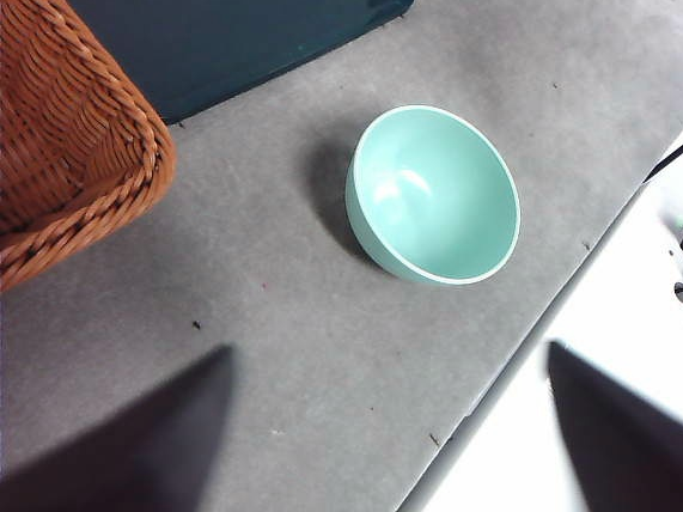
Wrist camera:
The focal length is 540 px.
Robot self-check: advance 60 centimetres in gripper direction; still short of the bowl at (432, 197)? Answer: no
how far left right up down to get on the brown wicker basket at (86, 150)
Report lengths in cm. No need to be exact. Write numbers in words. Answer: sixteen centimetres to the left, one centimetre up
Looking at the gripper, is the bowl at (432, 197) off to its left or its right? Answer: right
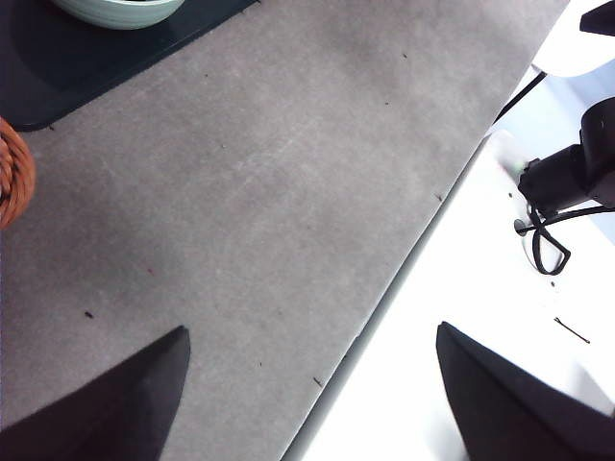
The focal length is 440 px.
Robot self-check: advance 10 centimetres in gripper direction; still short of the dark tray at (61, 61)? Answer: yes
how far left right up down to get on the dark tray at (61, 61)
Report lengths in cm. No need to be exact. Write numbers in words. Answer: seventeen centimetres to the left, seven centimetres up
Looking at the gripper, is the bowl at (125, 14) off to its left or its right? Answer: left
